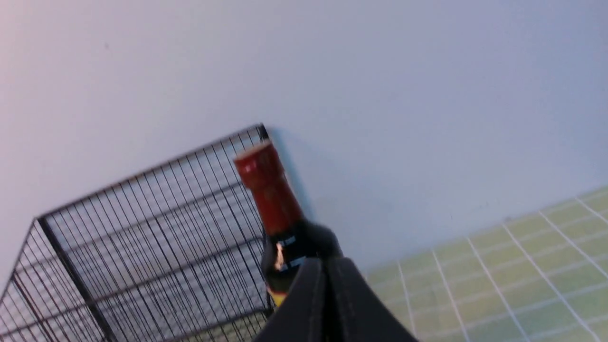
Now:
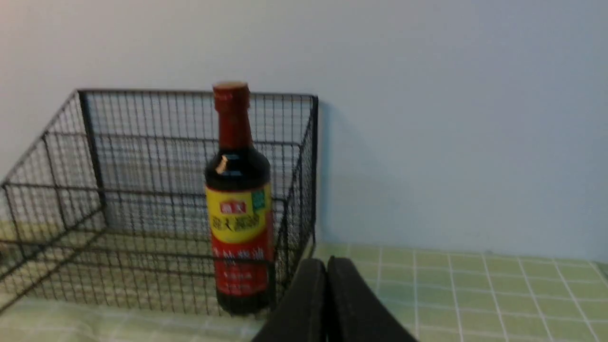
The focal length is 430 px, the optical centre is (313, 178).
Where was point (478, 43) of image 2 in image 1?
[397, 16]
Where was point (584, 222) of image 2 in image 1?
[586, 146]
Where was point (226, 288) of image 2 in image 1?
out of view
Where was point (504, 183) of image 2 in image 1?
[487, 139]
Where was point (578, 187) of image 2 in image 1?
[563, 113]
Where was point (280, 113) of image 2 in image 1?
hidden
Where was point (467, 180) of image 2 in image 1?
[450, 152]
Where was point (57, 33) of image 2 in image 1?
out of view
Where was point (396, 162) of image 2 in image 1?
[373, 162]
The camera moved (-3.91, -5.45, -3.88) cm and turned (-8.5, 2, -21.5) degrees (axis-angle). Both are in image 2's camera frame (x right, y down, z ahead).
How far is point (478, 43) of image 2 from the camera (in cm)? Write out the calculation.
In image 1: (397, 16)
Lens distortion: small
With the camera's turn undone = (397, 16) rotated by (8.5, -2, 21.5) degrees = (455, -15)
Parallax in y = -15 − 43 = -58 px
Pixels from centre = -15 − 178 = -193 px
Depth = (focal length × move down − pixels from centre × move ahead) ÷ parallax = (430 × (-5.45) − (-193) × (-3.88)) ÷ (-58) = (-2343.5 − 748.84) ÷ (-58) = -3092.34 ÷ (-58) = 53.3 cm
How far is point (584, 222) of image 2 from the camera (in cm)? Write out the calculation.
In image 1: (586, 146)
Lens distortion: small
With the camera's turn undone = (586, 146) rotated by (8.5, -2, 21.5) degrees = (571, 183)
Parallax in y = 183 − 222 = -39 px
Pixels from centre = 183 − 178 = 5 px
Depth = (focal length × move down − pixels from centre × move ahead) ÷ parallax = (430 × (-5.45) − 5 × (-3.88)) ÷ (-39) = (-2343.5 − (-19.4)) ÷ (-39) = -2324.1 ÷ (-39) = 59.6 cm
